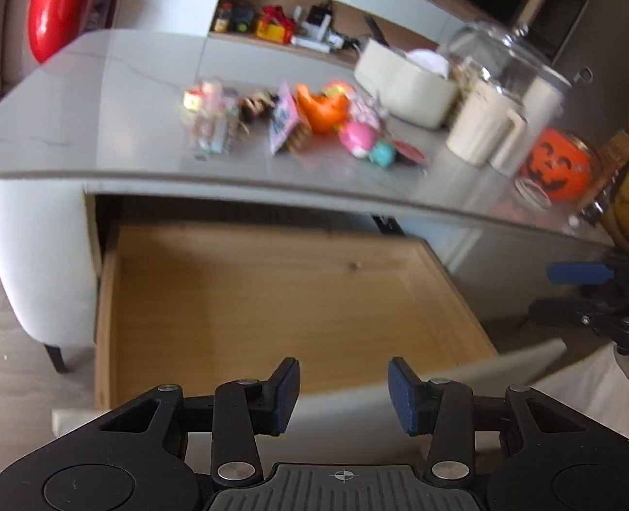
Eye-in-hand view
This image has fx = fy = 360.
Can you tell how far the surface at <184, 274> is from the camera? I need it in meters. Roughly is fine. About 0.39 m
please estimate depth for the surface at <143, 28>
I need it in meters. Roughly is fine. About 1.20 m
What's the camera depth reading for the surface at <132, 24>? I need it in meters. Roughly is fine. About 1.17 m
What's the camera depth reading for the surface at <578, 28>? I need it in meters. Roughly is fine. About 1.61 m
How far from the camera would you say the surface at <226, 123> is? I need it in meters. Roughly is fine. About 0.30 m
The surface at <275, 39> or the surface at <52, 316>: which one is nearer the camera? The surface at <52, 316>
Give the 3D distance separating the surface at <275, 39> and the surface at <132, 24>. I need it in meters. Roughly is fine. About 0.67 m
